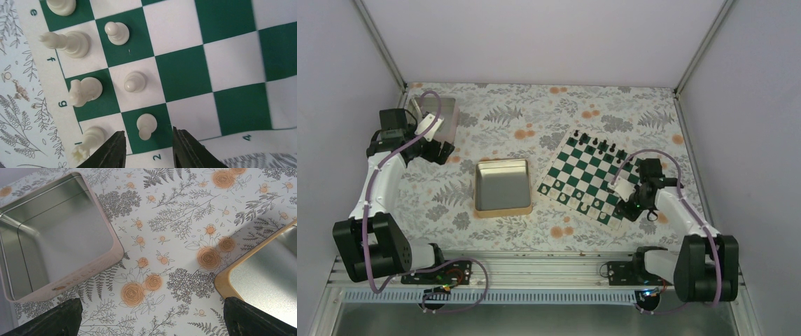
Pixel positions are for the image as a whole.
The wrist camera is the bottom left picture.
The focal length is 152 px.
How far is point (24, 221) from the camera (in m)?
0.316
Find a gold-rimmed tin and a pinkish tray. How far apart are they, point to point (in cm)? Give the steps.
Gold-rimmed tin: at (224, 276), depth ≈ 20.6 cm
Pinkish tray: at (105, 262), depth ≈ 25.2 cm
Offset in the image plane ≈ 17.7 cm
Depth offset = 25.2 − 20.6 = 4.6 cm
Total distance = √(offset in the image plane² + depth offset²) = √(17.7² + 4.6²) = 18.3 cm
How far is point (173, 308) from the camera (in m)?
0.246
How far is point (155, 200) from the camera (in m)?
0.311
